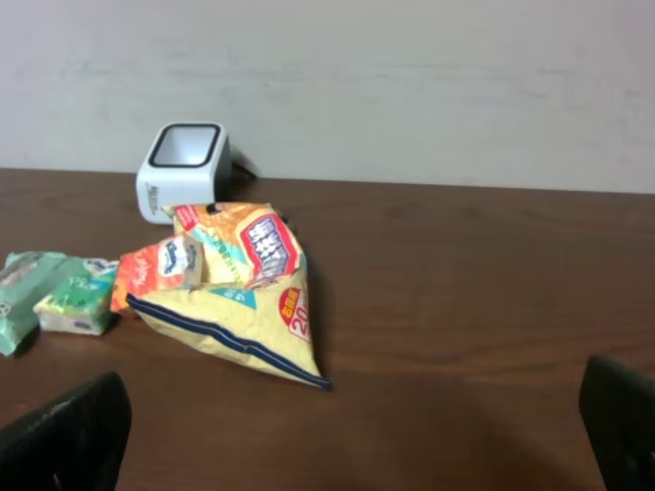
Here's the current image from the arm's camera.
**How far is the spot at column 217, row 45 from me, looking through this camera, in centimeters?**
It's 54.6 centimeters away.

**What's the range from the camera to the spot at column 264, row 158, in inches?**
Close to 24.2 inches.

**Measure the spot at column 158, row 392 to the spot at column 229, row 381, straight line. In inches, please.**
Around 1.9 inches.

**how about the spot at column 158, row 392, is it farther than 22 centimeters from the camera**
yes

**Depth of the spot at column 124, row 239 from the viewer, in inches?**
Its depth is about 19.4 inches.

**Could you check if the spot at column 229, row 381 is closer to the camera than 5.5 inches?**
no

